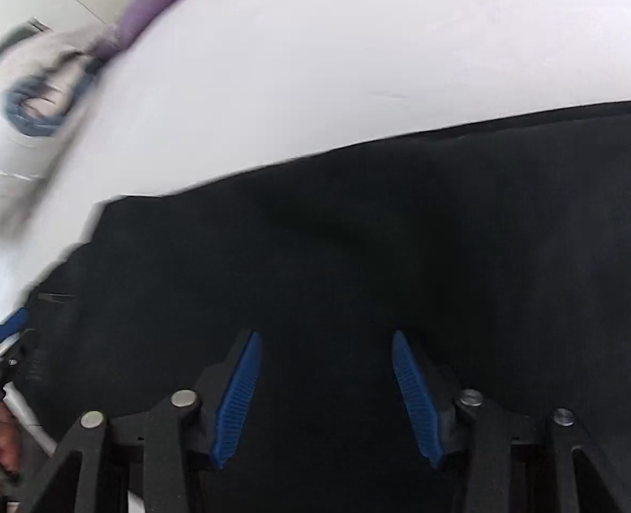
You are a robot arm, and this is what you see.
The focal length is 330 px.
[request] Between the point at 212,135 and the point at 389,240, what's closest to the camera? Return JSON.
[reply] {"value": "point at 389,240"}
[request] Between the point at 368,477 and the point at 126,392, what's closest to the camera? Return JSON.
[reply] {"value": "point at 368,477"}
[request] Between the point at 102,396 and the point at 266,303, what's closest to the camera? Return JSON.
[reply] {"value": "point at 266,303"}
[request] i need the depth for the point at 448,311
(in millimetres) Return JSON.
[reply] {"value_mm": 111}
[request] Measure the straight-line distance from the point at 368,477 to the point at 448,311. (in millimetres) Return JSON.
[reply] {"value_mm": 70}
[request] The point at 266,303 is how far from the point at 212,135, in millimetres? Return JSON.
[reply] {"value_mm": 163}
